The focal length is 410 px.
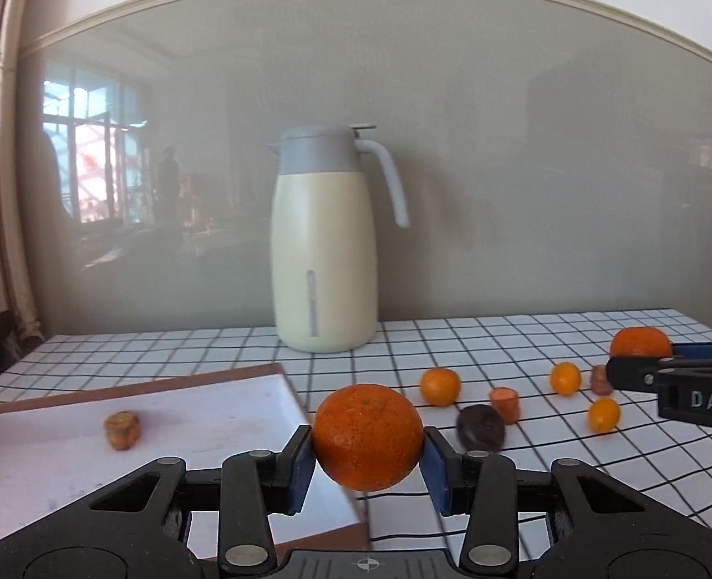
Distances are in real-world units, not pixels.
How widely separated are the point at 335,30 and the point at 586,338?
57.5cm

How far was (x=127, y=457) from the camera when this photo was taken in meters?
0.288

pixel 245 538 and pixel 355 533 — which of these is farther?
pixel 355 533

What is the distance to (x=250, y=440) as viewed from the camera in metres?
0.322

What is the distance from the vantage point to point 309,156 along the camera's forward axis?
458 millimetres

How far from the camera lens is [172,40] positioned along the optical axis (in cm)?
52.5

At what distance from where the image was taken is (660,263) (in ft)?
2.070

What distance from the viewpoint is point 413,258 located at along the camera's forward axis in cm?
62.0

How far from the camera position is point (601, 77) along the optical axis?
55.1cm

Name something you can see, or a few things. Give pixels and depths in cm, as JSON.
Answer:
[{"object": "cream thermos jug", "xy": [323, 242], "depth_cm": 47.1}, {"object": "dark fruit", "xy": [481, 427], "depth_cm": 29.4}, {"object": "brown-rimmed white tray", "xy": [36, 452], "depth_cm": 27.6}]

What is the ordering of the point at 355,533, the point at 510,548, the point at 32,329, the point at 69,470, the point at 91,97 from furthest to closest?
the point at 32,329, the point at 91,97, the point at 69,470, the point at 355,533, the point at 510,548

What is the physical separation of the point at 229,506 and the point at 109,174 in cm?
66.9

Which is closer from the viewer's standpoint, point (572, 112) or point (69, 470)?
point (69, 470)

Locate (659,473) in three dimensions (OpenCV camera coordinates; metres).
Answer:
(0.241, 0.138, 0.239)

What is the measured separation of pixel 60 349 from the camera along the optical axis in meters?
0.529

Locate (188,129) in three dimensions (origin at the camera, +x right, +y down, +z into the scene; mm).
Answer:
(-254, -249, 565)

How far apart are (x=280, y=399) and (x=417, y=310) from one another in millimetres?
325

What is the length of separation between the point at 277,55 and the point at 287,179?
0.234m
